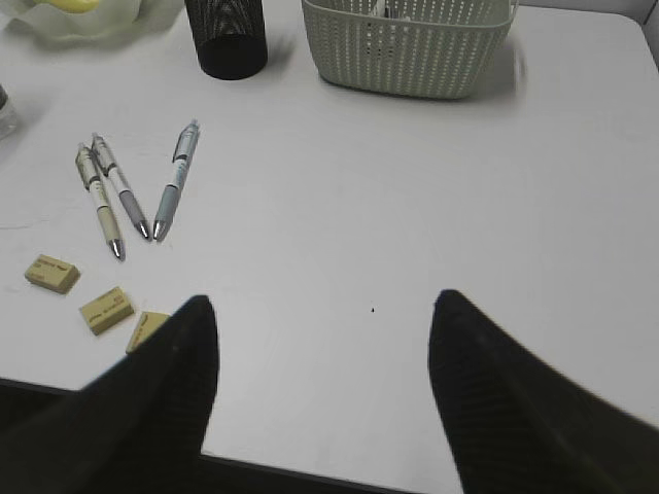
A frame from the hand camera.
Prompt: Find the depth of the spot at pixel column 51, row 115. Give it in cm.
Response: Approximately 49.3 cm

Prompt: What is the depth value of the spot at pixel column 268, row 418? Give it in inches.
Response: Approximately 12.6 in

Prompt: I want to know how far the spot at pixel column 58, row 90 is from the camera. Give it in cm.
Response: Approximately 51.5 cm

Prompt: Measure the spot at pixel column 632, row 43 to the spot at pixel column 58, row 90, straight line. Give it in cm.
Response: Approximately 61.1 cm

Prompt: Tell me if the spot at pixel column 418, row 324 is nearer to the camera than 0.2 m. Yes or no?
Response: No

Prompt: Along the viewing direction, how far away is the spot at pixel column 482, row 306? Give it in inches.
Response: Approximately 14.4 in

